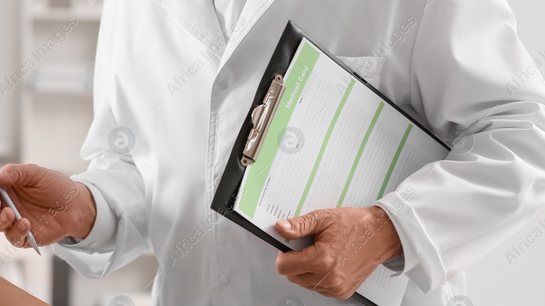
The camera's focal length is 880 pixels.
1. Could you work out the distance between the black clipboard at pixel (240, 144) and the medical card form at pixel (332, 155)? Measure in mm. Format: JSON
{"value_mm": 110}
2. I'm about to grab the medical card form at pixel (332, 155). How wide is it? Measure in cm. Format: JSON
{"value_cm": 19.8}
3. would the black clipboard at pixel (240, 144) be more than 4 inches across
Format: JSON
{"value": true}
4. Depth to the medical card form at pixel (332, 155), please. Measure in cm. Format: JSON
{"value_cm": 88.8}
